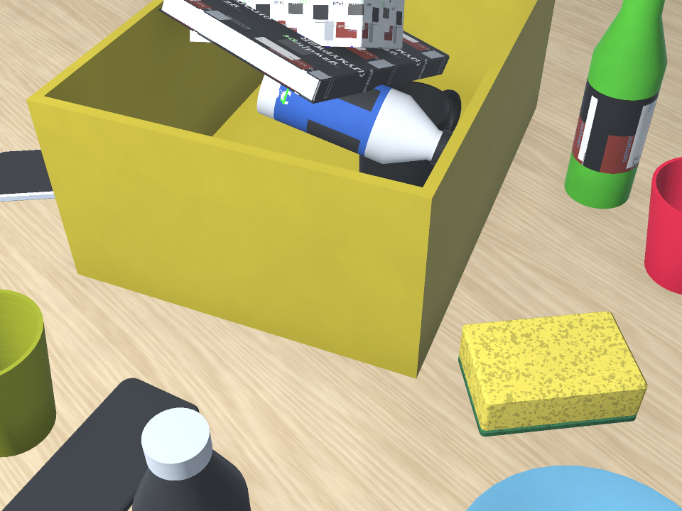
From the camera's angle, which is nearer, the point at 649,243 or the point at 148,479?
the point at 148,479

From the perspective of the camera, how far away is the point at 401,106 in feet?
2.176

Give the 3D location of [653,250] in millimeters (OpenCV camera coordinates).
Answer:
(253, -4, 684)

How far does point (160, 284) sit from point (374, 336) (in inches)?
7.20

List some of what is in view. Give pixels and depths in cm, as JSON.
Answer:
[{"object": "bottle", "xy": [360, 122], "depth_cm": 66.3}]

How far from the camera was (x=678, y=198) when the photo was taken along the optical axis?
705 millimetres

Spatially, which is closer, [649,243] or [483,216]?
[649,243]

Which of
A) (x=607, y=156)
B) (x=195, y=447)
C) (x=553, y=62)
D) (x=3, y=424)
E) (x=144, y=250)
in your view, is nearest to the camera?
(x=195, y=447)

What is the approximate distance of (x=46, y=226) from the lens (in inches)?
29.77

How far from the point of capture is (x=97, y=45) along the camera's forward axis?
65.3 cm

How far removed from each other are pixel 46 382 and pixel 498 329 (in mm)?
315

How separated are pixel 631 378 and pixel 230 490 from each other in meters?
0.307

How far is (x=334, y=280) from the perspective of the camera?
591 mm

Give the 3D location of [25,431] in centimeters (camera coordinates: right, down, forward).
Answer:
(-21.1, 11.8, 56.4)

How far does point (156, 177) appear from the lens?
0.595 m

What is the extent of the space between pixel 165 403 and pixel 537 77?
491 millimetres

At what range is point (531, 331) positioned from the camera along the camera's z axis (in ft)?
1.990

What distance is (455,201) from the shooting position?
0.586 m
